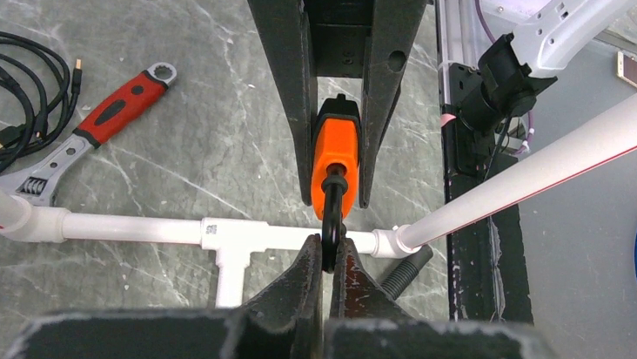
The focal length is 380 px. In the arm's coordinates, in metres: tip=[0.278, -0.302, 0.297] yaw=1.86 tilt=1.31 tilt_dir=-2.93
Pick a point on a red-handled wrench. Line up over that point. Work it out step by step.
Red-handled wrench: pixel (31, 184)
Going straight down, the gripper lands at: (269, 318)
Error right in the picture ≈ -0.242 m
Error up in the picture ≈ 0.114 m
Picture right, in the arm's axes = (cos(yaw), sin(yaw)) = (cos(1.86), sin(1.86)) = (-0.285, 0.958)
Picture up, in the arm's axes = (-sin(yaw), cos(yaw)) = (-0.958, -0.285)
Move = error right × picture right + error up × picture up = -0.242 × (-0.285, 0.958) + 0.114 × (-0.958, -0.285) = (-0.040, -0.264) m
Goal = tip + move = (0.278, -0.302) + (-0.040, -0.264) = (0.238, -0.566) m
Distance to move = √((-0.040)² + (-0.264)²) = 0.267 m
Lined up to begin with (within 0.02 m)? 0.267 ≥ 0.02, so no
